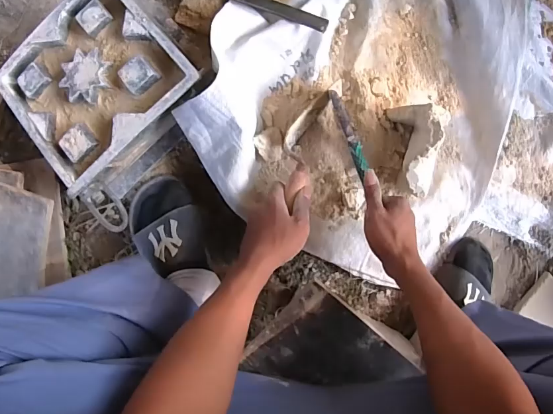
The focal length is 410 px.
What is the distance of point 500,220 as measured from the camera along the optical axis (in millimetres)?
625

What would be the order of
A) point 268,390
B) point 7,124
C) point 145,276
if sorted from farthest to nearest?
point 7,124, point 145,276, point 268,390

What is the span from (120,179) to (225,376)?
1.215 feet

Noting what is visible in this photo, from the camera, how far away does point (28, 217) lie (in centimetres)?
56.5

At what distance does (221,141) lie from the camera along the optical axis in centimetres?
53.1

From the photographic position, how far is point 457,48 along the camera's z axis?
1.962ft

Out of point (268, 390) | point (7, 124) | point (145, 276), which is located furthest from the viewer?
point (7, 124)

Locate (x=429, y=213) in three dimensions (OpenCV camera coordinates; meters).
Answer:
(0.241, 0.009, 0.615)

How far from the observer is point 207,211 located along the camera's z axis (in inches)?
24.73

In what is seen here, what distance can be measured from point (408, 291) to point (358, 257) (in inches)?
6.69

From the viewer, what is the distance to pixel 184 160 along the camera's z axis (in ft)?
2.028

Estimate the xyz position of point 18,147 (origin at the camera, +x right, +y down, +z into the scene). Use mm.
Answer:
(-448, -108, 605)

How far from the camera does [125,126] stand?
0.480 meters

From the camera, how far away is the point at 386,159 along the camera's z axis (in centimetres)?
60.2

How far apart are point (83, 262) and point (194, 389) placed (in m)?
0.412

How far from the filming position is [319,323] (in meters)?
0.521

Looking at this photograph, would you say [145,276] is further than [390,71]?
No

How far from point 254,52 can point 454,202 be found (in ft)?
1.266

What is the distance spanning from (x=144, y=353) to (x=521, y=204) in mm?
636

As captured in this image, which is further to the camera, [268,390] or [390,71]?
[390,71]

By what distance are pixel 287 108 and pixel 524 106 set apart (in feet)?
1.365

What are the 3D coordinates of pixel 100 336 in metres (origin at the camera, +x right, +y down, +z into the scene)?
(-0.188, 0.138, 0.392)

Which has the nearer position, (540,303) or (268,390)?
(268,390)
